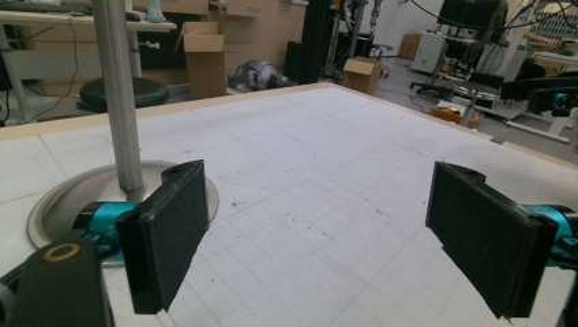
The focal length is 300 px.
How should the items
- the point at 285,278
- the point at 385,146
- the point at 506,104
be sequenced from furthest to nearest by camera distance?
1. the point at 506,104
2. the point at 385,146
3. the point at 285,278

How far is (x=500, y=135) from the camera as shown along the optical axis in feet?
8.366

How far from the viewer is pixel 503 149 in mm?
512

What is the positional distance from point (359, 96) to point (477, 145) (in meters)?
0.282

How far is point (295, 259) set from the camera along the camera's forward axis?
0.234 metres

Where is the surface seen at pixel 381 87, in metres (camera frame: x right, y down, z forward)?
(1.096, -0.904, 3.530)

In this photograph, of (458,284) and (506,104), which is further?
(506,104)

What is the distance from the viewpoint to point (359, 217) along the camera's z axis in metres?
0.292

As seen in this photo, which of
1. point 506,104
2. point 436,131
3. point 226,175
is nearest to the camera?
point 226,175

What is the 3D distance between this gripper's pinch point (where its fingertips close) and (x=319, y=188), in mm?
216

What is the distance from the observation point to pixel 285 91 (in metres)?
0.645

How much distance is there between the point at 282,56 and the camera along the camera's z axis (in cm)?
329.5

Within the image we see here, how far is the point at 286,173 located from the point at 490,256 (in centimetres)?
28.2

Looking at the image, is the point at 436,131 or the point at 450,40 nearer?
the point at 436,131

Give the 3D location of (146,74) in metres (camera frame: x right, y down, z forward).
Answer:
(-1.153, -0.722, 2.379)

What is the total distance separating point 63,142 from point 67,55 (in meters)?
1.649

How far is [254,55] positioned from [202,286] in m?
3.032

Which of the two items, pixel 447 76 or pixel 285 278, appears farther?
pixel 447 76

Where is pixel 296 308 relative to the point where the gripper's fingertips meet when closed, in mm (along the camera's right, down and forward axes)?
(-5, 89, 83)

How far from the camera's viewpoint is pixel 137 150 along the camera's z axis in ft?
0.793

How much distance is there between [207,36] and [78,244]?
2.252m

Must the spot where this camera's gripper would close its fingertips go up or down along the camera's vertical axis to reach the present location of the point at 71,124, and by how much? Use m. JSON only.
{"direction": "up", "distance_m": 0.059}

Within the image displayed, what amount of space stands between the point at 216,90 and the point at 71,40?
94.8 cm

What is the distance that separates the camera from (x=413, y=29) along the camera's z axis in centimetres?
497.2

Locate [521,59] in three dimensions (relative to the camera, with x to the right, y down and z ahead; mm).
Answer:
(2377, -1068, 3004)

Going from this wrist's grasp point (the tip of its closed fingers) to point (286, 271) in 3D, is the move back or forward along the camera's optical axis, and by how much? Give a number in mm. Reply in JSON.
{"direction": "forward", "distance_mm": 108}

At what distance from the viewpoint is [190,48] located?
205.2 cm
